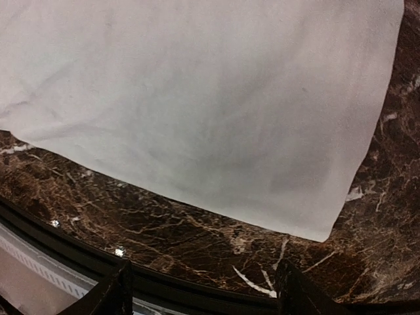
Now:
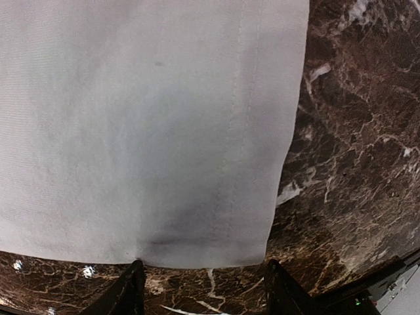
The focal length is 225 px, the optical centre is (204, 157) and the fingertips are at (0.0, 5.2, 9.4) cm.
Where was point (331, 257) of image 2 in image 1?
[368, 265]
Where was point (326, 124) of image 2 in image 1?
[387, 152]
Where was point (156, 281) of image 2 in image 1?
[243, 240]
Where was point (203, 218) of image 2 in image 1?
[298, 193]
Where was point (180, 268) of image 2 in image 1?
[266, 232]
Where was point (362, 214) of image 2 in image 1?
[400, 234]
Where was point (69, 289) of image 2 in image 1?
[164, 233]
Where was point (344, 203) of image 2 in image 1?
[389, 217]
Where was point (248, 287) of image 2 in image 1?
[303, 268]
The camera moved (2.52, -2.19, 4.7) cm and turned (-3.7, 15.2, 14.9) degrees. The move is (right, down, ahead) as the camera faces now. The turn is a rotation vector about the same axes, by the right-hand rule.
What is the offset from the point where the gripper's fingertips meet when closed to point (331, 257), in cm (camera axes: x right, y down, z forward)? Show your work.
Match in image 1: (368, 265)
Lens distortion: large, but it has little effect on this depth
Corrected for the turn = (368, 265) rotated by (3.7, -15.2, -14.9) degrees = (304, 203)
Shift in y = 203 - 257 = -54 px
Pixels from centre = 203 - 157 = 46 px
Depth = (focal length * move down - pixels from centre * move ahead) / shift = (225 * (-2.19) - 46 * 4.7) / (-54) = (-492.75 - 216.2) / (-54) = -708.95 / (-54) = 13.1 cm
Right of the camera ~ 9.0 cm
Down from the camera ~ 7.0 cm
From the fingertips = (right, down, depth) - fingertips = (9.0, 7.0, 13.1) - (0.0, 5.2, 9.4) = (9.0, 1.8, 3.7) cm
Would the fingertips close on that exact spot? no
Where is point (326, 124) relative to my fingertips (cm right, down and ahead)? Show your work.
Match in image 1: (387, 152)
Lens distortion: too large to triangulate
Depth by eye ~ 8.4 cm
Right of the camera ~ 5.1 cm
Down from the camera ~ -1.4 cm
From the fingertips = (right, down, depth) - fingertips = (5.1, -1.4, 8.4) - (0.0, 5.2, 9.4) = (5.1, -6.6, -1.0) cm
Would the fingertips close on that exact spot? no
